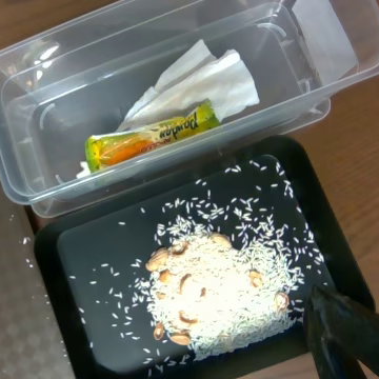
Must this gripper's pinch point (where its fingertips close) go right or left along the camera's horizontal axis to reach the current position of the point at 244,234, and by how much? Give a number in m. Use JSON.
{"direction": "right", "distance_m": 0.070}

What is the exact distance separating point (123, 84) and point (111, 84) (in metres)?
0.014

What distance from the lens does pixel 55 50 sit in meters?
0.289

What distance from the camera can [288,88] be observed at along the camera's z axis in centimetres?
37.8

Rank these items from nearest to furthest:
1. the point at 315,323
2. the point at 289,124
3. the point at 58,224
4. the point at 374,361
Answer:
the point at 374,361
the point at 315,323
the point at 58,224
the point at 289,124

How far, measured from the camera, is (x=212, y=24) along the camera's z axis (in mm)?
365

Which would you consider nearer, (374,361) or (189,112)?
(374,361)

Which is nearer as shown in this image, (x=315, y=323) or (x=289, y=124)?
(x=315, y=323)

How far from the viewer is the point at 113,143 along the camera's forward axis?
0.320 metres

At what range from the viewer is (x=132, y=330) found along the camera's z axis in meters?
0.334

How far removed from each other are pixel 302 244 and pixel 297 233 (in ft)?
0.040

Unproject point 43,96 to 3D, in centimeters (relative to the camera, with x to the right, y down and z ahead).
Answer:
(-15.7, -10.1, 34.8)

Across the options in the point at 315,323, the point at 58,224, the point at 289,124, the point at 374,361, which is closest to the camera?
the point at 374,361

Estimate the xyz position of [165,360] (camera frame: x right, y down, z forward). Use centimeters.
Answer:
(-2.4, 16.6, 33.2)

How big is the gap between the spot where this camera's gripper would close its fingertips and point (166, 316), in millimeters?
260

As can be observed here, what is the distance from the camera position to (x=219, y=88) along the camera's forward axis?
1.139 ft

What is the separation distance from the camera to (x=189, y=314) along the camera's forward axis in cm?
33.9

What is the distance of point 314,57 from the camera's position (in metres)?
0.360

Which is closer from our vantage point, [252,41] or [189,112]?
[189,112]

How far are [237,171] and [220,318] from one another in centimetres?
14.7

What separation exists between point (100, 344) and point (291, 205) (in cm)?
23.6

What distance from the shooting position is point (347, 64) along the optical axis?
0.311 metres

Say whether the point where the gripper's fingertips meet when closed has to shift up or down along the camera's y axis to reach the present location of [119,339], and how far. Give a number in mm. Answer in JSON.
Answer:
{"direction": "down", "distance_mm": 115}

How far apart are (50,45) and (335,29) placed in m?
0.245

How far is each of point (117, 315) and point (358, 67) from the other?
304 mm

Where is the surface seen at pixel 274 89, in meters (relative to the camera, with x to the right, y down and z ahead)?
(0.087, -0.105, 0.377)

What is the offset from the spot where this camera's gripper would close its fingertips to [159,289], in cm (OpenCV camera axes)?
(-1.4, 6.5, 24.7)
